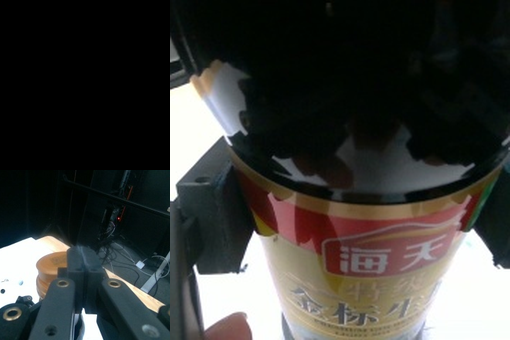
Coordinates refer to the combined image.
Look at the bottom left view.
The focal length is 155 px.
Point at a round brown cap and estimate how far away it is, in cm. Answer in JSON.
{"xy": [52, 268], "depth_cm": 11.1}
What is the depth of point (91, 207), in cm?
138.4
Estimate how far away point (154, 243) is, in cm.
159.3
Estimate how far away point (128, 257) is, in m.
1.861
